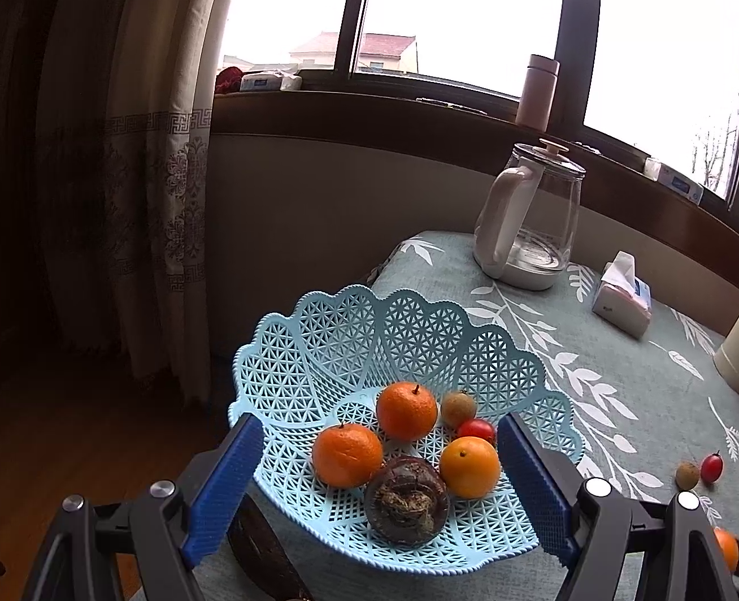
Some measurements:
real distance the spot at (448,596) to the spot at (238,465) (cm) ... 14.1
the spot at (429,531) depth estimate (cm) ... 13.5
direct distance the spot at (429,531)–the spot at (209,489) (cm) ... 11.1
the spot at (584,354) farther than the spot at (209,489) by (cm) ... 26.8
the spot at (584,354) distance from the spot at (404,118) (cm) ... 54.5
